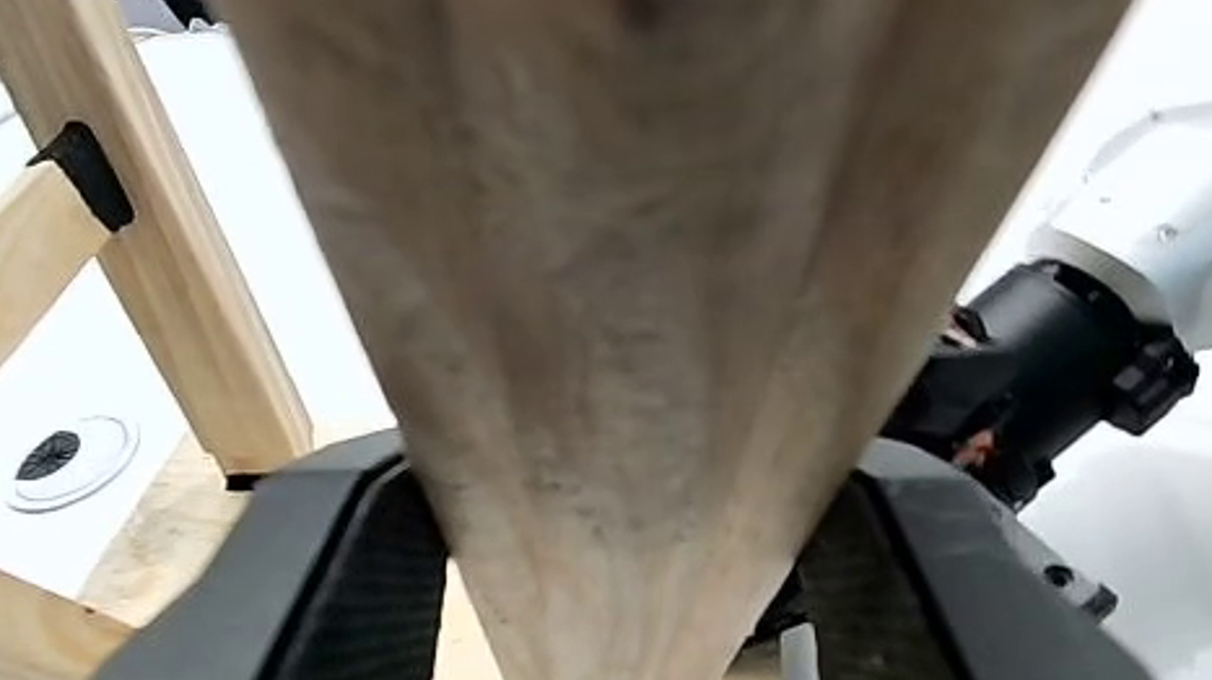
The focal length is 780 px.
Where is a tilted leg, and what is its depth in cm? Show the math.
Pixel: (676, 177)
Edges: (370, 356), (1120, 25)
Size in pixels = sqrt((1120 - 370)**2 + (356 - 25)**2) = 820 px
Real size ~ 5.1 cm
Distance from the camera = focal length * real size / size in pixels = 780 * 5.1 / 820 = 4.9 cm
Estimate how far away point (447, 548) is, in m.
0.087
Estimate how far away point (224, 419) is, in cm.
24.8
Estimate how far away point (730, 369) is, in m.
0.059
